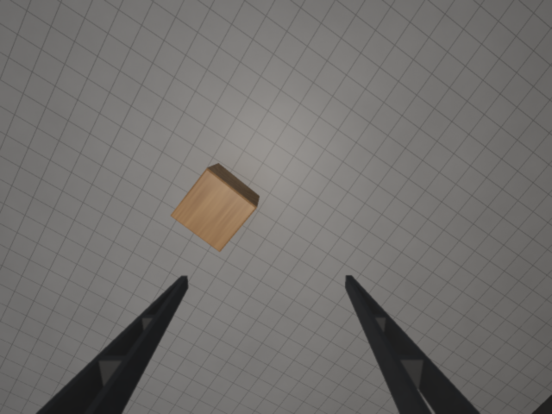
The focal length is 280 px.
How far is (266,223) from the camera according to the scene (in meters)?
0.253

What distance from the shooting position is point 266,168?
9.50 inches

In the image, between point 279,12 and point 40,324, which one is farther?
point 40,324

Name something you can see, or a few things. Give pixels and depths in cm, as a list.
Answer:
- block [216,206]: 20.2 cm

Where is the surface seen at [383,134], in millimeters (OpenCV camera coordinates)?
(92, -62, 236)

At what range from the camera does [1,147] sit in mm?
234

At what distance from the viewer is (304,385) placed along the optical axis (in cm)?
29.6

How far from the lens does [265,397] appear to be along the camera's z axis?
298mm

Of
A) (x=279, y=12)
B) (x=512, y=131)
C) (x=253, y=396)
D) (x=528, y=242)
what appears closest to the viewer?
(x=279, y=12)

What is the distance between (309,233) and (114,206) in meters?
0.178

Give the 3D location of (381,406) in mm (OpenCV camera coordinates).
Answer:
(116, 220, 304)

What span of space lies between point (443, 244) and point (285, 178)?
0.534 ft

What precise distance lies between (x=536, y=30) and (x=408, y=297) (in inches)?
9.73

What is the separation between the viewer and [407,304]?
274 millimetres

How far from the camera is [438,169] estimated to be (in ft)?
0.799

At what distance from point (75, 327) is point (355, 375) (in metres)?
0.292

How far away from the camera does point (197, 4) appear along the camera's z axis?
21.2cm

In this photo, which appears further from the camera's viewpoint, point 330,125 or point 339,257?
point 339,257
